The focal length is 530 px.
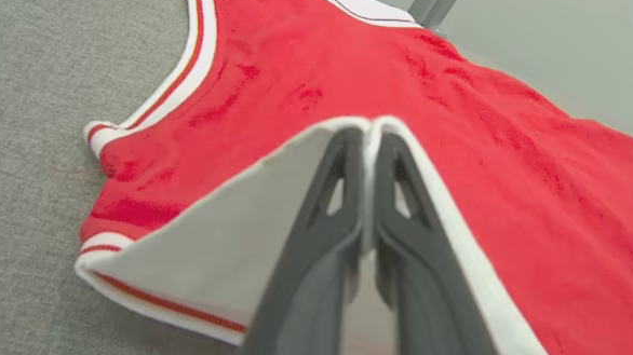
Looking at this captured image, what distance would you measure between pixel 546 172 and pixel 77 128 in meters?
0.259

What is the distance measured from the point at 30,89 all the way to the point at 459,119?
0.234m

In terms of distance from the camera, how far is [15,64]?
0.705ft

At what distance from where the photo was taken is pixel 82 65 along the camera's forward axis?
230 mm

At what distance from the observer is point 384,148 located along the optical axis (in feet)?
0.322

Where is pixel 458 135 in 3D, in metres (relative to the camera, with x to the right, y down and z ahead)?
(0.086, -0.026, 0.312)

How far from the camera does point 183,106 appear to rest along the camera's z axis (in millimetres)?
225

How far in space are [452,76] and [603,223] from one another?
135 millimetres

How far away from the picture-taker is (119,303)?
0.572 feet

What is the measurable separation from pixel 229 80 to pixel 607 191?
26.3cm

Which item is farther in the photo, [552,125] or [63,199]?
[552,125]

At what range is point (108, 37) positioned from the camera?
247mm

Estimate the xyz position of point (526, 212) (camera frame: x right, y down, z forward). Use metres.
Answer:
(0.116, 0.019, 0.288)

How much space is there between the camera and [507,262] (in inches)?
10.04

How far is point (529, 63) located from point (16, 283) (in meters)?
0.817

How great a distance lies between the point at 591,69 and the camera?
0.830 m

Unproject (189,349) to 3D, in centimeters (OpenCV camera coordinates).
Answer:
(-3.9, 5.4, 17.5)

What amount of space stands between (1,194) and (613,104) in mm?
948

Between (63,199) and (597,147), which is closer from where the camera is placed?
(63,199)

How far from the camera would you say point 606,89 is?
2.820 ft
